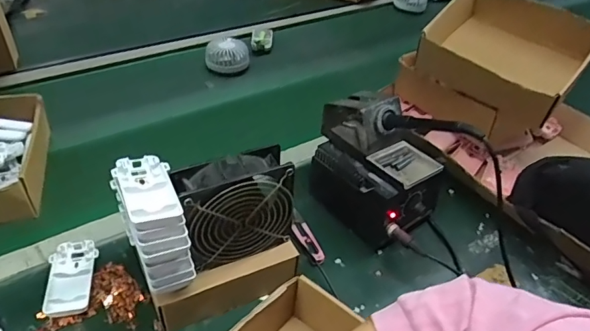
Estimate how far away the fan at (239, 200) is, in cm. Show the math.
Opposite edges: (178, 198), (294, 165)
Actual size parallel to the image plane ~ 12.9 cm
Size in pixels = sqrt((294 - 178)**2 + (198 - 165)**2) = 121 px
Focal length ~ 460 px
Distance = focal length * actual size / size in pixels = 460 * 12.9 / 121 = 49.0 cm
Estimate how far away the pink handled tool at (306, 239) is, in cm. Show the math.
Opposite edges: (292, 211), (324, 261)
Actual size parallel to the image plane ~ 7.9 cm
Size in pixels = sqrt((324 - 292)**2 + (261 - 211)**2) = 59 px
Distance = focal length * actual size / size in pixels = 460 * 7.9 / 59 = 61.6 cm
